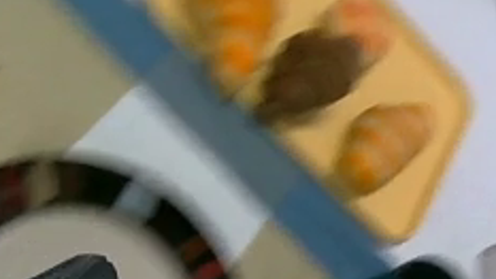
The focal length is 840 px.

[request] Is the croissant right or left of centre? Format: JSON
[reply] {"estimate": "right"}
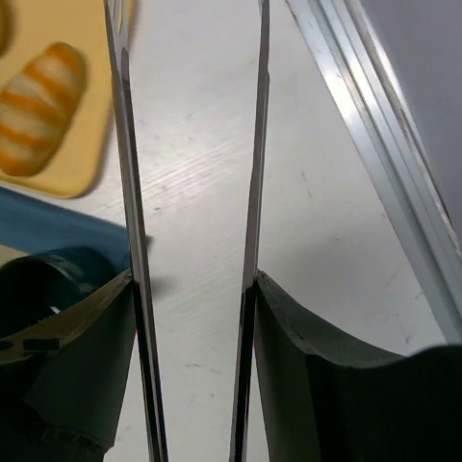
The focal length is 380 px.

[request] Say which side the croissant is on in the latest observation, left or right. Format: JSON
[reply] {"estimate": "left"}
